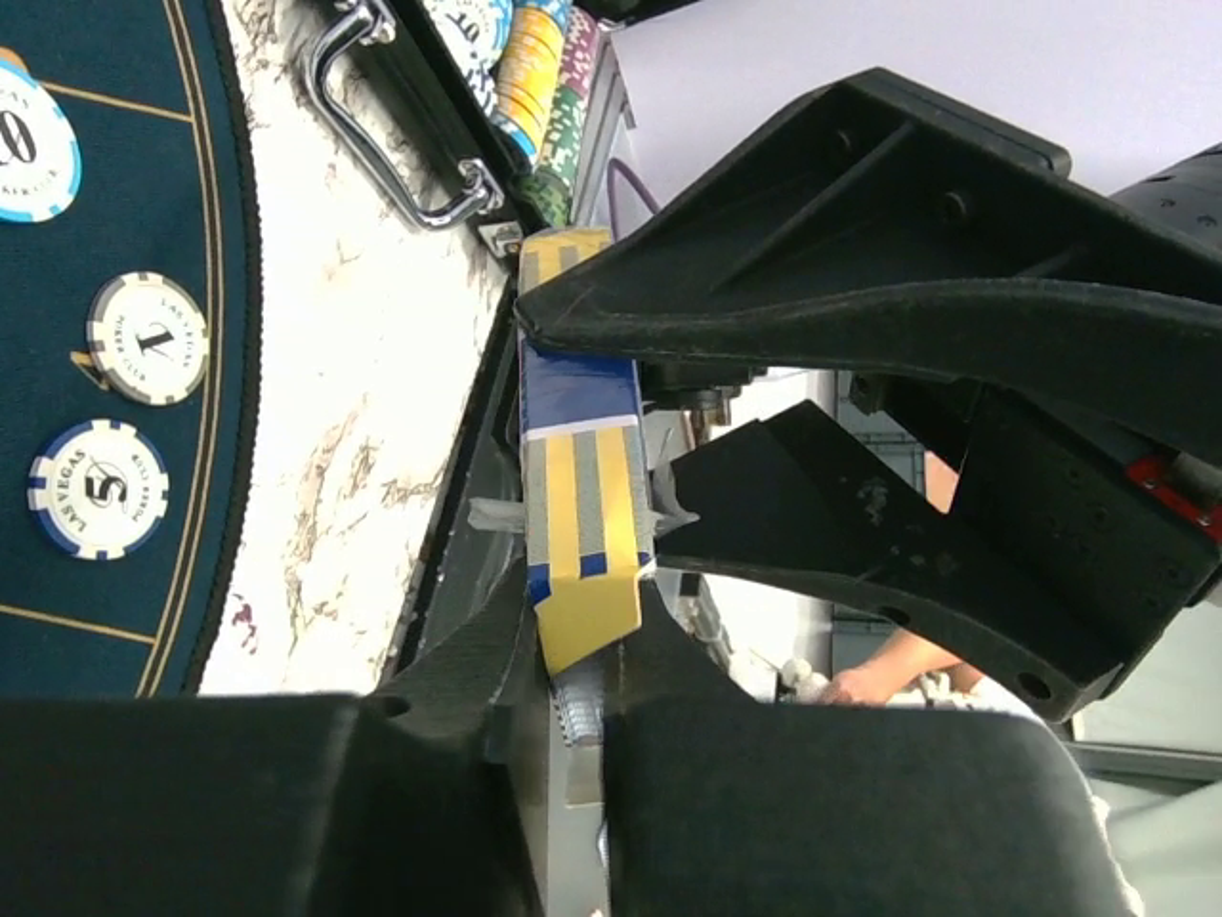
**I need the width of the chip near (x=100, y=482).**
0.037m

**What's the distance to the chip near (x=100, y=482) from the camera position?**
0.211m

